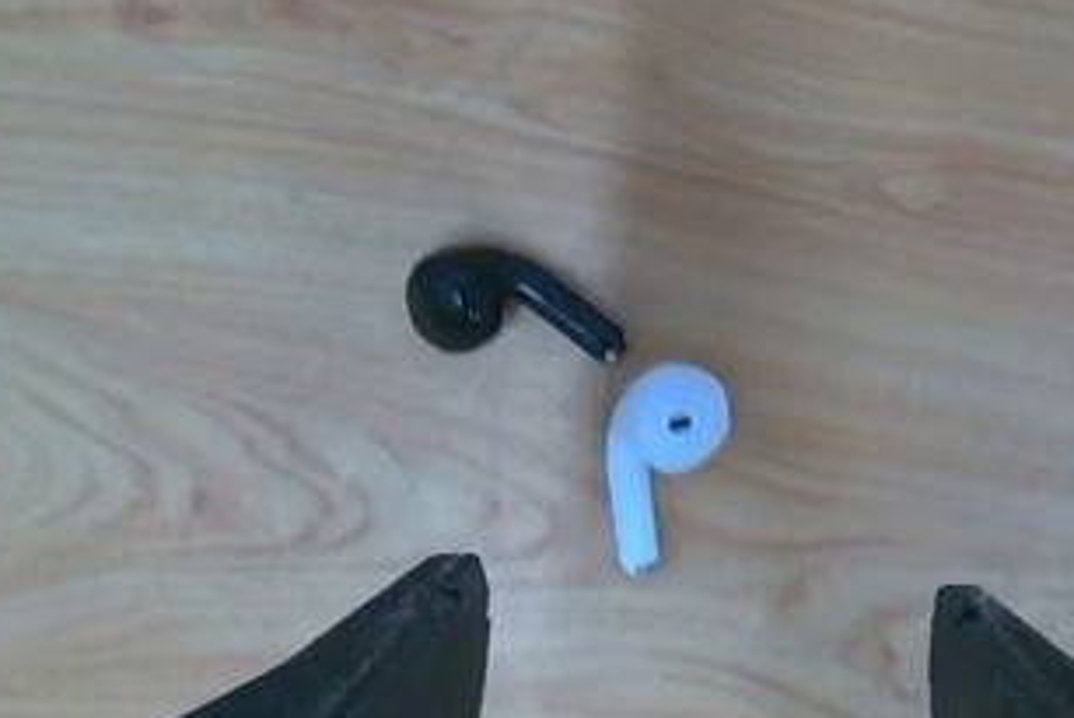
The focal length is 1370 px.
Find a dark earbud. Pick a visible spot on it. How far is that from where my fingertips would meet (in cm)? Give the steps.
Where the fingertips would meet: pixel (696, 599), depth ≈ 14.9 cm
Dark earbud: pixel (460, 285), depth ≈ 19.9 cm
Forward = object depth - fingertip depth = 19.9 - 14.9 = 5.0 cm
Right of the fingertips ≈ -3.5 cm
Down from the fingertips ≈ -3.9 cm
Straight-line distance = sqrt(forward^2 + right^2 + down^2) = sqrt(5.0^2 + (-3.5)^2 + (-3.9)^2) = 7.2 cm
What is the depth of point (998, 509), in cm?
21.0
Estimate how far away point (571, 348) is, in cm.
20.8
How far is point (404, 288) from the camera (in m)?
0.207
